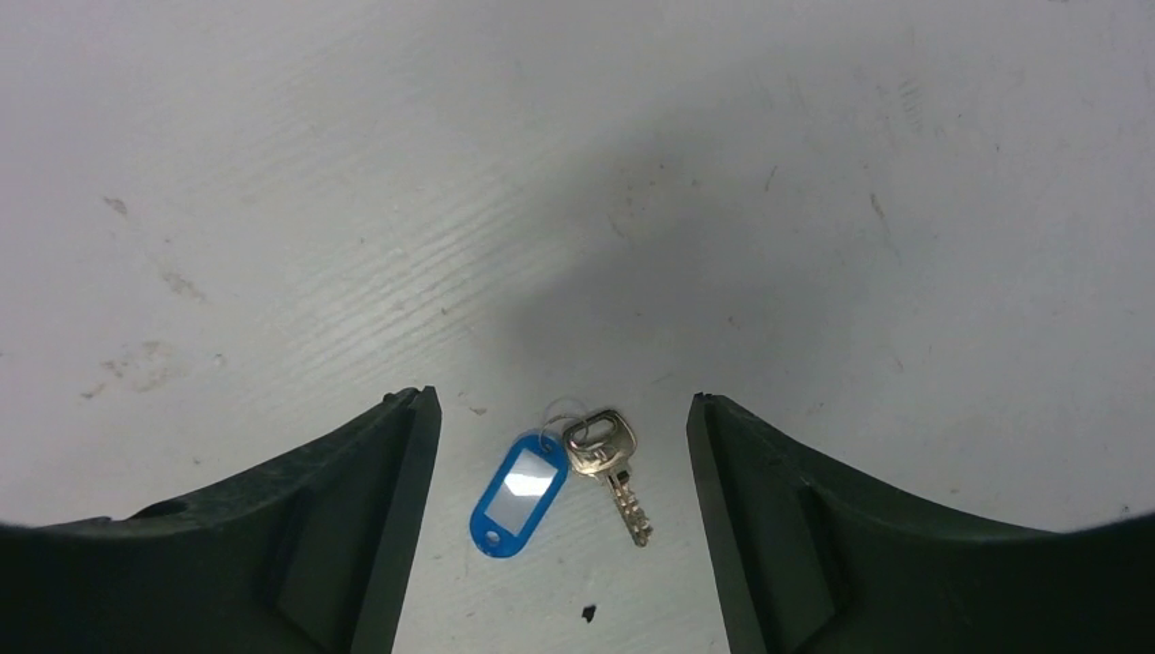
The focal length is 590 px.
**Please, the length of the blue key tag at column 527, row 483?
a: 4 inches b: 3 inches c: 2 inches**
c

**What distance is there between the small silver key at column 599, row 455 and the blue key tag at column 527, row 483?
a: 5 inches b: 1 inch c: 2 inches**
b

